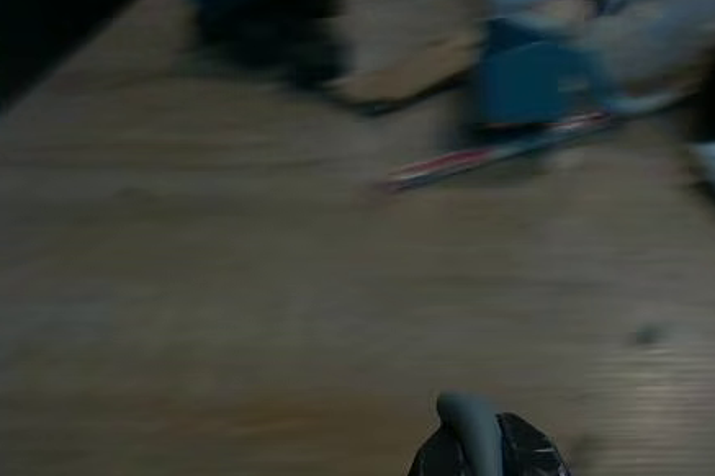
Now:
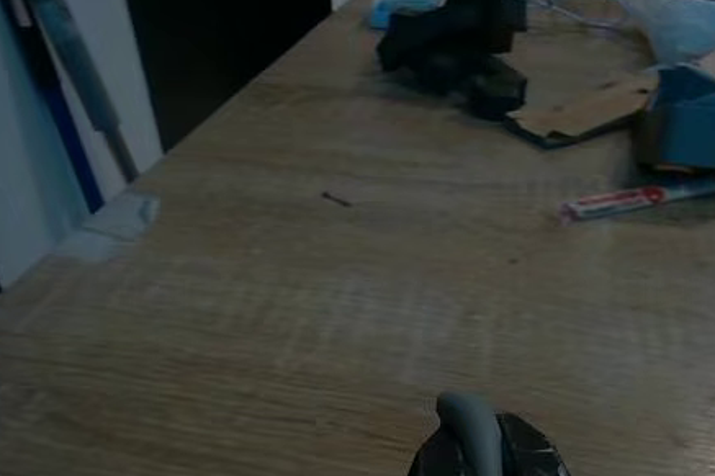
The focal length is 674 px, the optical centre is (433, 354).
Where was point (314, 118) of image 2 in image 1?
[122, 106]
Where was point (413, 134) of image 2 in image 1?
[230, 114]
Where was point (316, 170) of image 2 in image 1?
[121, 165]
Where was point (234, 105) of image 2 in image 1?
[31, 98]
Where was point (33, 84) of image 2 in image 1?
out of view
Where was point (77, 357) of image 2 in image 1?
out of view
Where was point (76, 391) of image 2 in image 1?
out of view
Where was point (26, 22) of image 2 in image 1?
out of view
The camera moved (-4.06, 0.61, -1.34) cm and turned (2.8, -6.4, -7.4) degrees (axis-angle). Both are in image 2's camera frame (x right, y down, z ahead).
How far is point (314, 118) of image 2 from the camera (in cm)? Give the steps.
Same point in image 1: (122, 106)
Lens distortion: small
Without the rotation = (122, 106) rotated by (-2.8, 6.4, 7.4) degrees = (243, 121)
Shift in x = 243 - 314 = -71 px
Pixels from centre = 243 - 433 = -190 px
Depth = (focal length * move right - pixels from centre * move ahead) / shift = (674 * (-4.06) - (-190) * (-1.34)) / (-71) = (-2736.44 - 254.6) / (-71) = -2991.04 / (-71) = 42.1 cm
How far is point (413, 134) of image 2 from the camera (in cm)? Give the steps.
Same point in image 1: (230, 114)
Lens distortion: small
Without the rotation = (230, 114) rotated by (-2.8, 6.4, 7.4) degrees = (341, 137)
Shift in x = 341 - 413 = -72 px
Pixels from centre = 341 - 433 = -92 px
Depth = (focal length * move right - pixels from centre * move ahead) / shift = (674 * (-4.06) - (-92) * (-1.34)) / (-72) = (-2736.44 - 123.28) / (-72) = -2859.72 / (-72) = 39.7 cm
